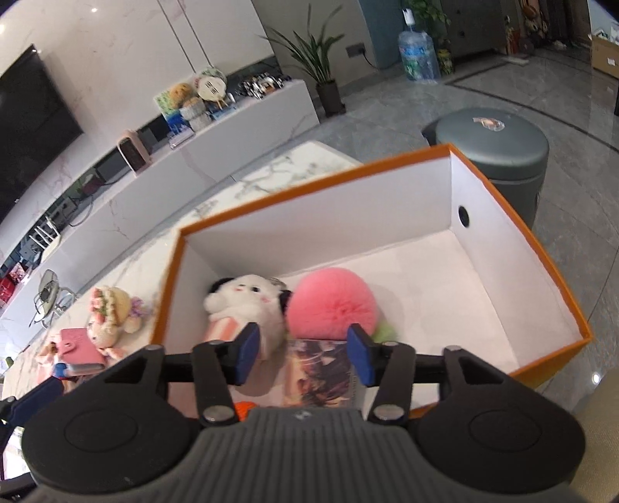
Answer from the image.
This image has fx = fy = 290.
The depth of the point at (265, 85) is 142.9 centimeters.
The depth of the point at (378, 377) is 9.4 centimeters.
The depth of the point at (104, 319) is 33.8 centimeters.
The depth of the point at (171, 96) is 129.8 centimeters.
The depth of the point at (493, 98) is 134.8 centimeters.
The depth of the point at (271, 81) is 142.3 centimeters.
